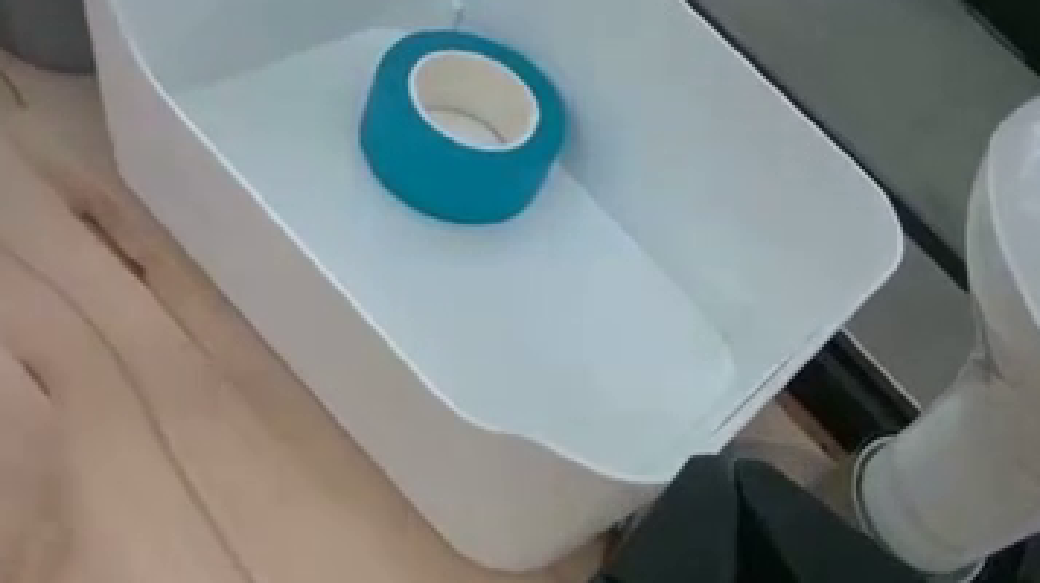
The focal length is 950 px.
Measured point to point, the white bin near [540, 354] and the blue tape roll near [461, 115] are 81 mm apart.
